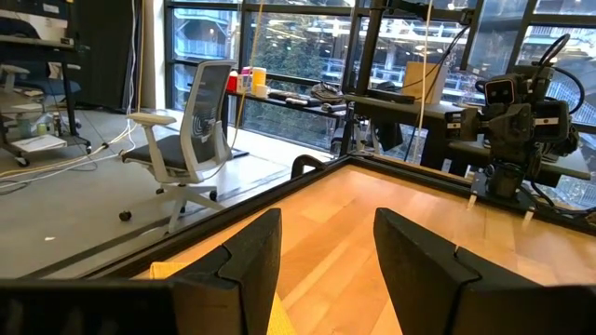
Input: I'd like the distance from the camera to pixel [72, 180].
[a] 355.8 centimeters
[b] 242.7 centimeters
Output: b
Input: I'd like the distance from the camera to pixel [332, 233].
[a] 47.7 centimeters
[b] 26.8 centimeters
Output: a
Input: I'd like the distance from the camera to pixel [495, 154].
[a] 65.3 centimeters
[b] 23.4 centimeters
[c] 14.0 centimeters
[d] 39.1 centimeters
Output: a
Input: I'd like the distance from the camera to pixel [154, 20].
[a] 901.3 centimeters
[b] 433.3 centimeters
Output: b
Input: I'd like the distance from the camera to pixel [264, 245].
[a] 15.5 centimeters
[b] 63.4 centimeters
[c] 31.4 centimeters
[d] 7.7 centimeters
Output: d
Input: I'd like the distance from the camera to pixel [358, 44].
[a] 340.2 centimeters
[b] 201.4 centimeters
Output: a
